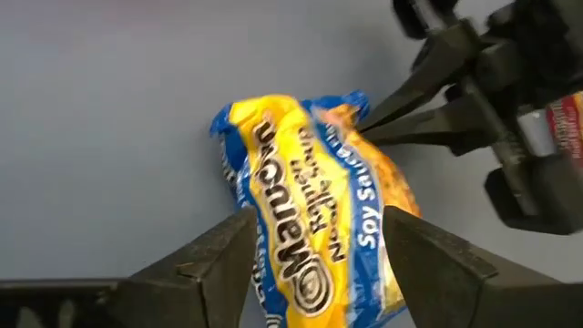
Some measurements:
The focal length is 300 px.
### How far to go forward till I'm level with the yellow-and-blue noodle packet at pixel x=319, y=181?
roughly 0.035 m

